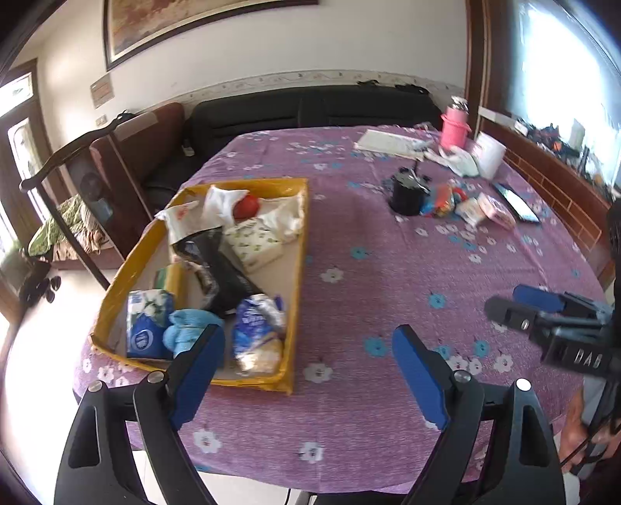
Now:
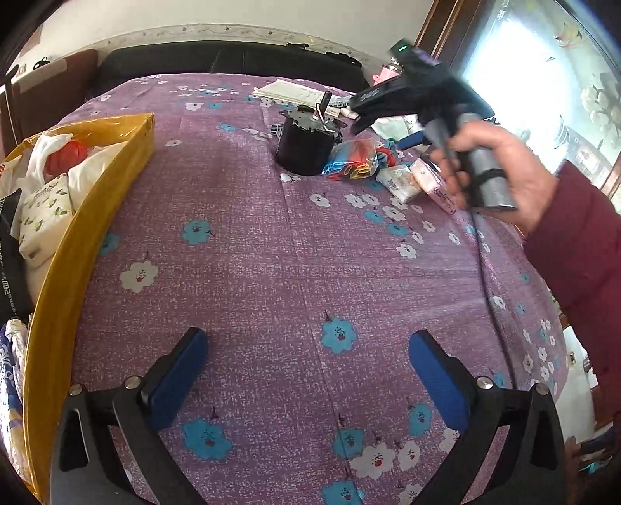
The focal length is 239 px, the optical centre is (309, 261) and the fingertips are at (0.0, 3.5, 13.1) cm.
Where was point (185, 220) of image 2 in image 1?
[350, 247]
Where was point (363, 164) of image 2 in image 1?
[444, 206]
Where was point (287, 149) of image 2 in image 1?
[397, 200]
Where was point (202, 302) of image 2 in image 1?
[370, 286]
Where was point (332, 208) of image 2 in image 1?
[429, 236]
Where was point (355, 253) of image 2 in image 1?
[444, 261]
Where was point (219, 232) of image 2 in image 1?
[371, 253]
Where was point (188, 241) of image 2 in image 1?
[356, 257]
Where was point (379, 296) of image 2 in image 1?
[458, 283]
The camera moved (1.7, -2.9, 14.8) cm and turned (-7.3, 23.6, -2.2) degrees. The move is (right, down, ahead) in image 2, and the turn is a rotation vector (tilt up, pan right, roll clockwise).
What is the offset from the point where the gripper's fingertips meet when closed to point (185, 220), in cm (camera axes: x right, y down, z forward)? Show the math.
Match in image 1: (350, 247)
Lens distortion: too large to triangulate
Depth by eye: about 15.5 cm
Right of the camera: about -9.0 cm
Down from the camera: about -2.9 cm
Offset = (right, down, depth) - fingertips = (-9.0, -2.9, 15.5) - (0.0, 3.5, 13.1) = (-9.0, -6.4, 2.4) cm
Between the fingers? no
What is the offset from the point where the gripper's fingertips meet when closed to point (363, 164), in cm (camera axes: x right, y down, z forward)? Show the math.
Match in image 1: (444, 206)
Lens distortion: too large to triangulate
Depth by eye: about 22.7 cm
Right of the camera: about 5.5 cm
Down from the camera: about -9.9 cm
Offset = (right, down, depth) - fingertips = (5.5, -9.9, 22.7) - (0.0, 3.5, 13.1) = (5.5, -13.4, 9.6) cm
Between the fingers? no
